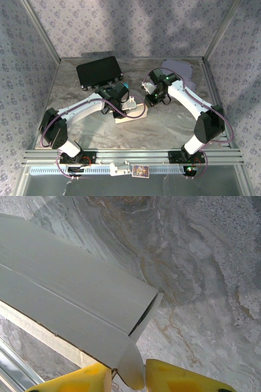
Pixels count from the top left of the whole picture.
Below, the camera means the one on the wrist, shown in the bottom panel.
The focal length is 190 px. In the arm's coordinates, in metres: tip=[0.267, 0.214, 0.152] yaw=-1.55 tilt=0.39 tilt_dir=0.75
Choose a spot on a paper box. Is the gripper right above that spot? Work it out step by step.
Paper box: at (62, 301)
Spot straight below the gripper: (128, 369)
Error right in the picture ≈ -0.041 m
Error up in the picture ≈ 0.030 m
Picture right, in the arm's axes = (cos(yaw), sin(yaw)) = (cos(-1.55), sin(-1.55)) = (0.021, -1.000)
Picture up, in the arm's axes = (-sin(yaw), cos(yaw)) = (1.000, 0.021)
Move = error right * picture right + error up * picture up = -0.041 * (0.021, -1.000) + 0.030 * (1.000, 0.021) = (0.029, 0.042) m
Target = tip + move = (0.267, 0.214) + (0.029, 0.042) = (0.296, 0.256) m
Length of the move = sqrt(0.029^2 + 0.042^2) = 0.051 m
Lined up (within 0.02 m)? 0.051 >= 0.02, so no
